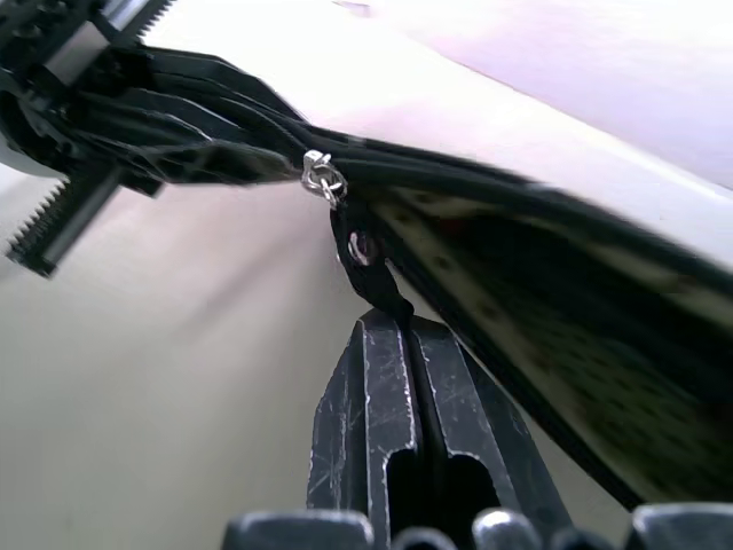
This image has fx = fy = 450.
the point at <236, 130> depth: 0.110 meters
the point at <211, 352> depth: 0.185 meters
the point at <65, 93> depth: 0.117 meters
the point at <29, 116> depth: 0.120 meters
